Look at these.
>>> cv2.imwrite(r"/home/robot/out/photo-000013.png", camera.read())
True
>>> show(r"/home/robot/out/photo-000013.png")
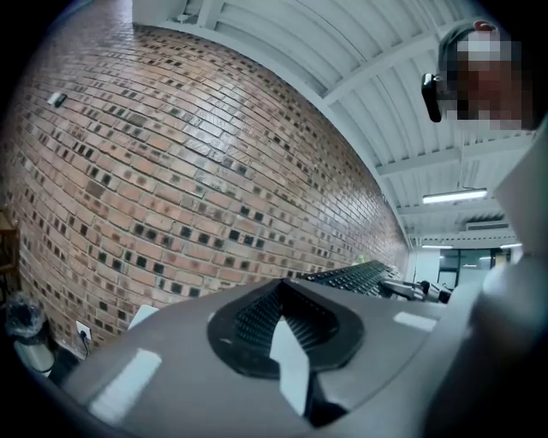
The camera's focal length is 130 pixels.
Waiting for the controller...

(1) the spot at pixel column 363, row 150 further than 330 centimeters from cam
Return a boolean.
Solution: false
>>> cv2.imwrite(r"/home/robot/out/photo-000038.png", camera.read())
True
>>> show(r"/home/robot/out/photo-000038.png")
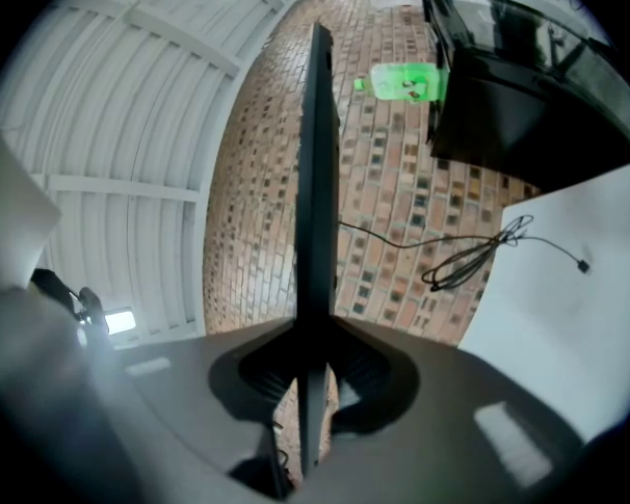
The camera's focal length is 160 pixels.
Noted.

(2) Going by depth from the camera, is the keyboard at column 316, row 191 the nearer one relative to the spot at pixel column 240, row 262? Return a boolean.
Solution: true
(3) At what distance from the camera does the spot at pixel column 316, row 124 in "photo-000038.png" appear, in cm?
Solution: 8.1 centimeters
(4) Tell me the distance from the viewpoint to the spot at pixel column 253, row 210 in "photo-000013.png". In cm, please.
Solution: 62.4 centimeters
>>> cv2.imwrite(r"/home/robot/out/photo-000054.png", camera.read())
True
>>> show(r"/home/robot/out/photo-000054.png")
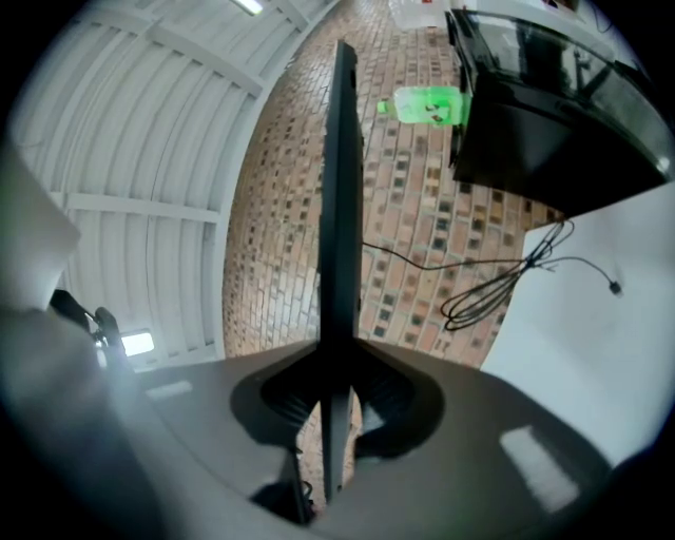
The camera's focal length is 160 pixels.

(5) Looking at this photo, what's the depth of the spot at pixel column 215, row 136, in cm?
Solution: 114.6 centimeters
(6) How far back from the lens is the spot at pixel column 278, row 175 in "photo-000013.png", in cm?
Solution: 71.5 centimeters
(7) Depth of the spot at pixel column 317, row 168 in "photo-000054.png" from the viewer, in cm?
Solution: 73.1 centimeters
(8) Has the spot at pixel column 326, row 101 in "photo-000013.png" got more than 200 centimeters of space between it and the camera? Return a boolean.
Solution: false
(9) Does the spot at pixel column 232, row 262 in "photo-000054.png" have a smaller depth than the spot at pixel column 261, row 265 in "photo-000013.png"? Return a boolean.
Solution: false
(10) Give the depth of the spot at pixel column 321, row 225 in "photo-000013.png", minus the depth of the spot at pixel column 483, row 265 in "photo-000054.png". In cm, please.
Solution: 45.7 centimeters
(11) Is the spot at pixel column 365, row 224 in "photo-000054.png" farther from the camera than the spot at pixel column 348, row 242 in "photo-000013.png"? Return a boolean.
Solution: false
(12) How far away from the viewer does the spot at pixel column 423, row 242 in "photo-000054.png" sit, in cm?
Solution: 52.4 centimeters
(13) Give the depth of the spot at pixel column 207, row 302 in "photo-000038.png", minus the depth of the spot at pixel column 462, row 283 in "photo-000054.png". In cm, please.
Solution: 80.1 centimeters
